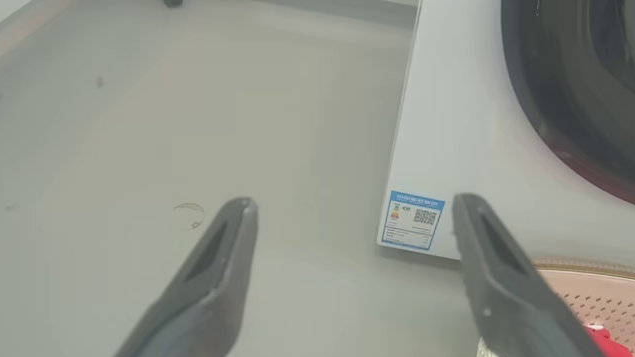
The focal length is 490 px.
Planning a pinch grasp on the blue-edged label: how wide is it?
Looks like 6.6 cm.

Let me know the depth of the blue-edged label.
61.7 cm, roughly.

